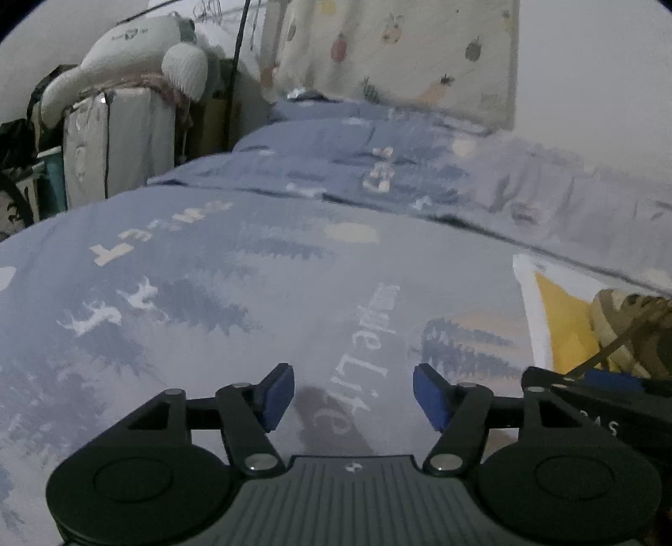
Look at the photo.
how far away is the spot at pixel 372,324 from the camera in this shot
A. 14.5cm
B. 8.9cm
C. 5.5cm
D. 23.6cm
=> D. 23.6cm
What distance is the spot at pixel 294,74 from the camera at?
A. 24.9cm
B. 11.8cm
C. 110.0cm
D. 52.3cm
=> C. 110.0cm
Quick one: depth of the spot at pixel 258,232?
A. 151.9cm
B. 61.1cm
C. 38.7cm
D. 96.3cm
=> C. 38.7cm
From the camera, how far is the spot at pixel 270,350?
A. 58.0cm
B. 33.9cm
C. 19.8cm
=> C. 19.8cm
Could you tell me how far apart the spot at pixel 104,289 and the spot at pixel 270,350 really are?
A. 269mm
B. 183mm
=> B. 183mm
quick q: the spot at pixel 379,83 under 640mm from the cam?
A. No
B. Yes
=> A. No
